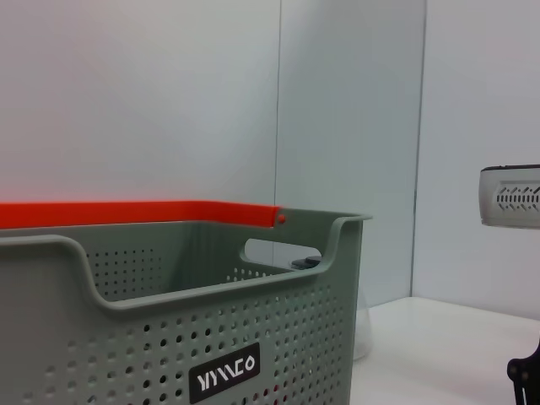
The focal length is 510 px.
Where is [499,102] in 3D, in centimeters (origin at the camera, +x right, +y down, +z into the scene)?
(39.3, -17.4, 87.1)

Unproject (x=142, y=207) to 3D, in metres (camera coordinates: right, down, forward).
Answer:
(-0.134, 0.001, 0.562)

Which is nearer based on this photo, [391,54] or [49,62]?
[49,62]

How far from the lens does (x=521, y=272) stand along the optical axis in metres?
0.864

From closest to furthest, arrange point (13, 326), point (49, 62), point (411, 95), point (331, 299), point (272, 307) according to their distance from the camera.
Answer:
point (13, 326) → point (272, 307) → point (331, 299) → point (49, 62) → point (411, 95)

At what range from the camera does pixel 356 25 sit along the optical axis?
2.637 feet

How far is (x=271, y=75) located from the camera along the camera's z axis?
0.691 m

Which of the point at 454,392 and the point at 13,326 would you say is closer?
the point at 13,326

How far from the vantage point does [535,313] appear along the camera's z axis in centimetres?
85.5

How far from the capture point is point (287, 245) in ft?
2.432

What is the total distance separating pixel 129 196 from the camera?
564mm

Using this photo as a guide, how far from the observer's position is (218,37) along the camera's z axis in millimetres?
627

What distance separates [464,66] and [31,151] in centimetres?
72.7

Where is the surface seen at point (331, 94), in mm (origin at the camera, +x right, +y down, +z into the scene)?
(100, -168, 778)

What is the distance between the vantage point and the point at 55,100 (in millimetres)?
501

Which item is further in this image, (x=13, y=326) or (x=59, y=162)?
(x=59, y=162)

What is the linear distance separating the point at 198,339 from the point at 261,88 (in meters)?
0.448

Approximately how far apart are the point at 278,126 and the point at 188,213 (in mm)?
193

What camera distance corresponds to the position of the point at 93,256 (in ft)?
1.714

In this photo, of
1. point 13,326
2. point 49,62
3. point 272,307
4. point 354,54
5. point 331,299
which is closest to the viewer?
point 13,326

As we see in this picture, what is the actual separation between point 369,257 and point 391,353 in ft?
0.773

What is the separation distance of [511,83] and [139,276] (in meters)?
0.679

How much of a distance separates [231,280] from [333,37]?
41.2cm
